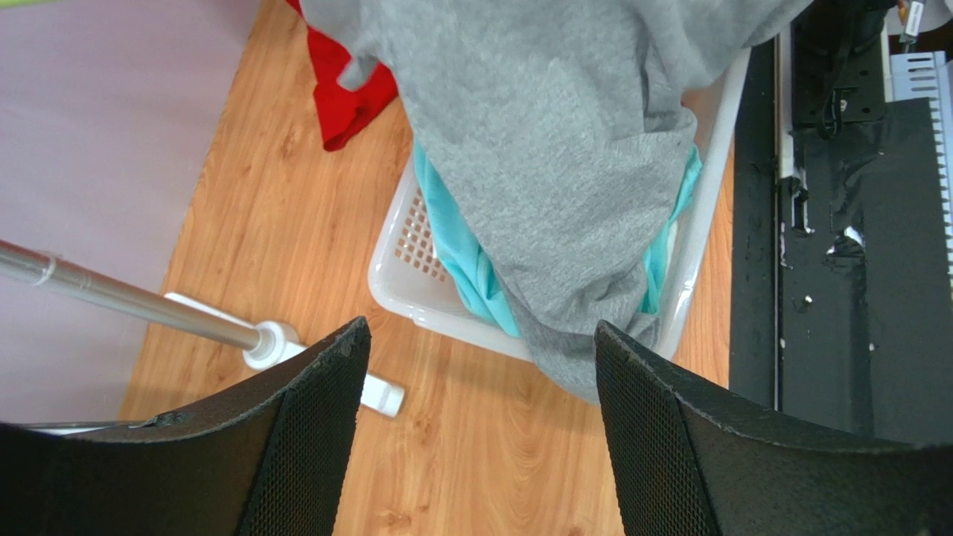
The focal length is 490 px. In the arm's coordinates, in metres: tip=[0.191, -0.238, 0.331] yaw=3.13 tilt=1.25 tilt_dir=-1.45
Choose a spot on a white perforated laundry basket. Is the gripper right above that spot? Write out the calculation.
White perforated laundry basket: pixel (408, 278)
Going straight down, the gripper lands at: (605, 410)
Gap right in the image ≈ -0.164 m
Gap up in the image ≈ 0.116 m
Image right, in the arm's axes = (cos(yaw), sin(yaw)) = (cos(3.13), sin(3.13)) = (-1.000, 0.012)
Image up, in the arm's axes = (-sin(yaw), cos(yaw)) = (-0.012, -1.000)
Move = gap right * image right + gap up * image up = -0.164 * (-1.000, 0.012) + 0.116 * (-0.012, -1.000) = (0.163, -0.118) m
New position = tip + move = (0.191, -0.238) + (0.163, -0.118) = (0.354, -0.356) m
Distance to move = sqrt(0.163^2 + (-0.118)^2) = 0.201 m
Lined up (within 0.02 m)? 0.201 >= 0.02, so no
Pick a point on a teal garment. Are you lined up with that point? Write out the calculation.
Teal garment: pixel (464, 259)
Going straight down, the gripper lands at: (605, 410)
Gap right in the image ≈ -0.093 m
Gap up in the image ≈ 0.113 m
Image right, in the arm's axes = (cos(yaw), sin(yaw)) = (cos(3.13), sin(3.13)) = (-1.000, 0.012)
Image up, in the arm's axes = (-sin(yaw), cos(yaw)) = (-0.012, -1.000)
Move = gap right * image right + gap up * image up = -0.093 * (-1.000, 0.012) + 0.113 * (-0.012, -1.000) = (0.092, -0.114) m
New position = tip + move = (0.191, -0.238) + (0.092, -0.114) = (0.283, -0.352) m
Distance to move = sqrt(0.092^2 + (-0.114)^2) = 0.146 m
Lined up (within 0.02 m)? 0.146 >= 0.02, so no
